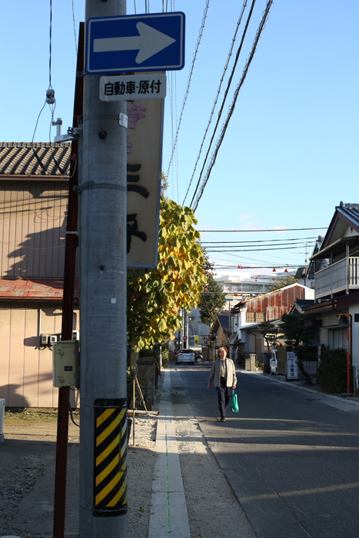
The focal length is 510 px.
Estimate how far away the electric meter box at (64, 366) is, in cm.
388.5
